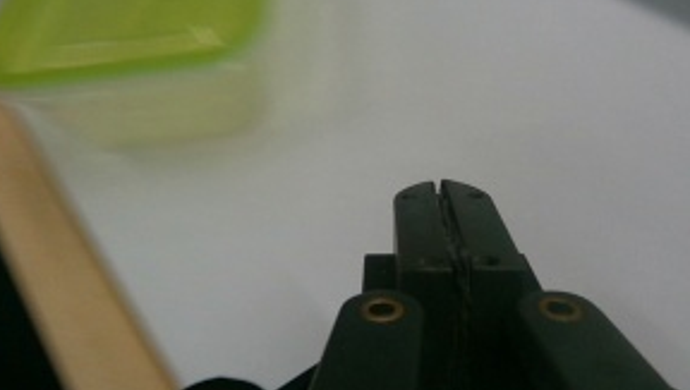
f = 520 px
### Point to the container.
(125, 17)

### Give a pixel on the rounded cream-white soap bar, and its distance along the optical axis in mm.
rounded cream-white soap bar not visible

### How much is the distance from point (681, 70) to point (564, 175) in mm?
approximately 82 millimeters

